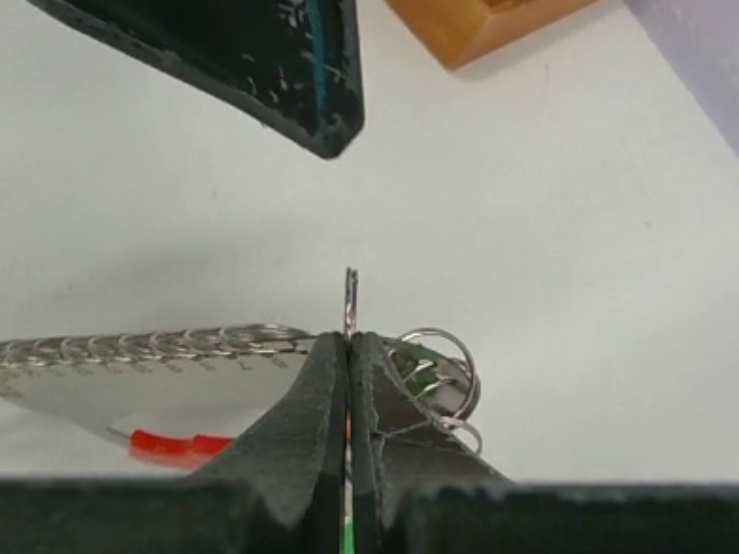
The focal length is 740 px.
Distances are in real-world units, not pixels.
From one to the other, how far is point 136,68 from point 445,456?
1.026ft

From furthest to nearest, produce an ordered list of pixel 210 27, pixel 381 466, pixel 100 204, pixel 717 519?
pixel 100 204 → pixel 210 27 → pixel 381 466 → pixel 717 519

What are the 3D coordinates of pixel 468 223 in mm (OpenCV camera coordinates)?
(54, -29, 400)

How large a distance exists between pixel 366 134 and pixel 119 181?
0.456 feet

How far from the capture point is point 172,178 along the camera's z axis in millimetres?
328

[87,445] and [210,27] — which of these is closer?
[210,27]

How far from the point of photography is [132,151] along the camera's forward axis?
32.5cm

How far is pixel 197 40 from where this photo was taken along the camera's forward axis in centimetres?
13.0

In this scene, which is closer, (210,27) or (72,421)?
(210,27)

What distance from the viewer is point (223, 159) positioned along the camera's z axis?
34.6cm

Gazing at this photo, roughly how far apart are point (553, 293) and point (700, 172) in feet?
0.689

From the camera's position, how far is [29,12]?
33.4 centimetres

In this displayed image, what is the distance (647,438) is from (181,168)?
0.889 feet

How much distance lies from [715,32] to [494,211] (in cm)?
30.3

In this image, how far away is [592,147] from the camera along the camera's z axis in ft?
1.602

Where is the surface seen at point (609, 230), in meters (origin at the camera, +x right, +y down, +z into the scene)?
(0.148, -0.029, 0.455)

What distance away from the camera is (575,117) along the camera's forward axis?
49.6 cm

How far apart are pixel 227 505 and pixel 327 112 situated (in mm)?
124

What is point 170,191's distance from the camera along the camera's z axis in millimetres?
324

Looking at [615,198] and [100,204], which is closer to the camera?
[100,204]

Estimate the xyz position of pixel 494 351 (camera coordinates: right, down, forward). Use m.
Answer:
(0.062, 0.037, 0.366)

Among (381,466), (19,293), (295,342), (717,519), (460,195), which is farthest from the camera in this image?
(460,195)

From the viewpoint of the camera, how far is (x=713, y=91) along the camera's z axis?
1.927ft
